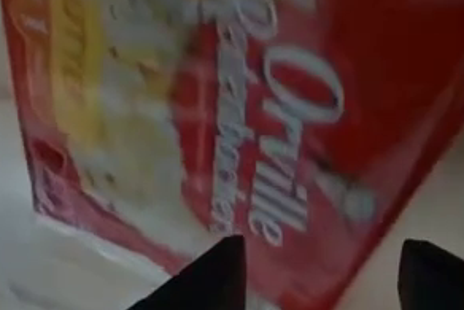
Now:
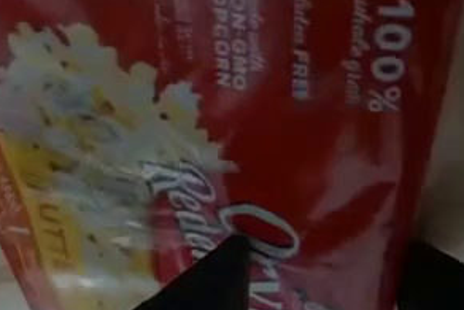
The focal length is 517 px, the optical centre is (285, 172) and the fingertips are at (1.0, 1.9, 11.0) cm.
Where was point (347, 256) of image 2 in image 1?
[393, 129]
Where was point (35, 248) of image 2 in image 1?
[46, 49]
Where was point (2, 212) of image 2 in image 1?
out of view
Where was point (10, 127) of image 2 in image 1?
out of view
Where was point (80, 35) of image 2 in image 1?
out of view
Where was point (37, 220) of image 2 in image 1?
[59, 16]
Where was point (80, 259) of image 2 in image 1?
[93, 72]
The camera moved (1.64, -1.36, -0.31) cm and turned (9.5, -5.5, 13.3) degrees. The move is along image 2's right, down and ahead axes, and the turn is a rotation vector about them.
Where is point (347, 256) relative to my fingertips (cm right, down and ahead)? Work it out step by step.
Same point in image 1: (393, 129)
Lens distortion: small
With the camera's turn undone = (393, 129) rotated by (-9.5, 5.5, -13.3) degrees = (442, 184)
Parallax in x = 442 - 347 = 95 px
Pixels from centre = 442 - 285 = 157 px
Depth = (focal length · move right - pixels from centre · move ahead) / parallax = (517 · 1.64 - 157 · (-0.31)) / 95 = (847.88 - (-48.67)) / 95 = 896.55 / 95 = 9.4 cm
Right of the camera = (x - centre x) · depth / focal length = (347 - 285) · 9.4 / 517 = 1.1 cm
Down from the camera = (y - centre y) · depth / focal length = (256 - 172) · 9.4 / 517 = 1.5 cm
From the fingertips = (right, down, depth) - fingertips = (1.1, 1.5, 9.4) - (1.0, 1.9, 11.0) = (0.1, -0.4, -1.6) cm
Would closing now pinch that exact spot? yes
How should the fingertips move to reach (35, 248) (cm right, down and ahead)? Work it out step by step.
Same point in image 1: (46, 49)
Lens distortion: small
With the camera's turn undone = (46, 49) rotated by (-9.5, 5.5, -13.3) degrees = (96, 188)
Parallax in x = 96 - 35 = 61 px
Pixels from centre = 96 - 285 = -189 px
Depth = (focal length · move right - pixels from centre · move ahead) / parallax = (517 · 1.64 - (-189) · (-0.31)) / 61 = (847.88 - 58.59) / 61 = 789.29 / 61 = 12.9 cm
Right of the camera = (x - centre x) · depth / focal length = (35 - 285) · 12.9 / 517 = -6.2 cm
Down from the camera = (y - centre y) · depth / focal length = (248 - 172) · 12.9 / 517 = 1.9 cm
From the fingertips = (right, down, depth) - fingertips = (-6.2, 1.9, 12.9) - (1.0, 1.9, 11.0) = (-7.2, 0.0, 1.9) cm
Would closing now pinch that exact spot? no
